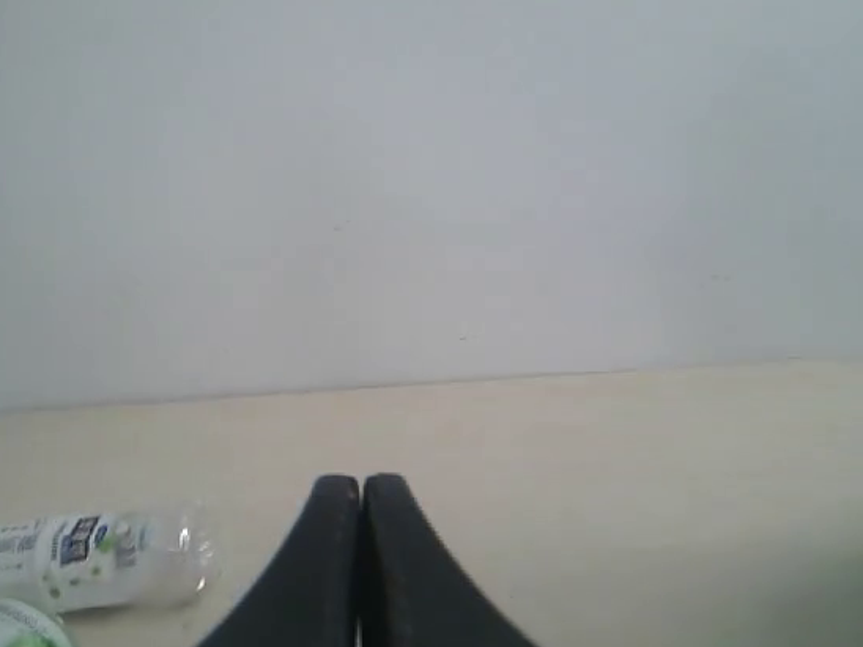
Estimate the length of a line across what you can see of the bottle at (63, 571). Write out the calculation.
Real size ≈ 6.0 cm
Endpoints: (60, 517), (67, 612)
Apparent size = sqrt((67 - 60)^2 + (612 - 517)^2) = 95 px
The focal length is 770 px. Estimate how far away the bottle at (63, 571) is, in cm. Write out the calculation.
Depth = focal length * real size / apparent size = 770 * 6.0 / 95 = 48.6 cm
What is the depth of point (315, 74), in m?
0.63
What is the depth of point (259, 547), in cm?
56.0
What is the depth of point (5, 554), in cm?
51.8
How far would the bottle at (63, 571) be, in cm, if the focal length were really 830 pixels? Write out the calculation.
Depth = focal length * real size / apparent size = 830 * 6.0 / 95 = 52.4 cm
